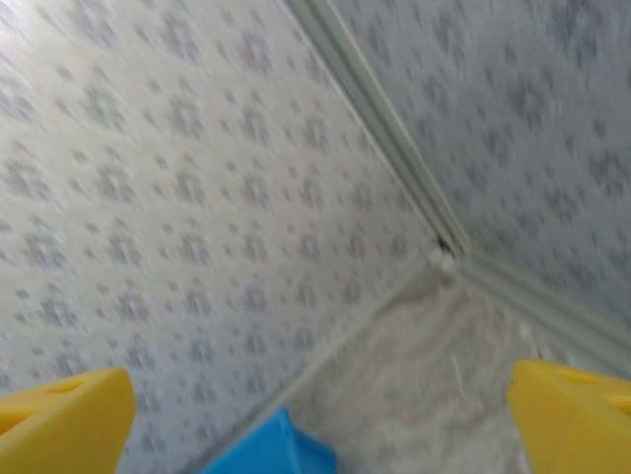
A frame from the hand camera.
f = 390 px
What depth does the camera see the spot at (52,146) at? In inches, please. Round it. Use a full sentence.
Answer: The distance from the camera to the spot at (52,146) is 16 in.
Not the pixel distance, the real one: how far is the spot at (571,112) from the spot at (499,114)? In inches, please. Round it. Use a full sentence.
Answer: The direct distance between the spot at (571,112) and the spot at (499,114) works out to 3 in.
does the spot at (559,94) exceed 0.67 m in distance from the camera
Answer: no
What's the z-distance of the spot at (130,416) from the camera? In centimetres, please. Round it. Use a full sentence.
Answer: The spot at (130,416) appears at a camera distance of 9 cm.
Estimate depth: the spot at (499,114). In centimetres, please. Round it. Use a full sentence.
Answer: The spot at (499,114) lies at roughly 35 cm from the camera.
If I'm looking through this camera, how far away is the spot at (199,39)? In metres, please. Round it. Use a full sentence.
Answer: The spot at (199,39) lies at roughly 0.44 m from the camera.
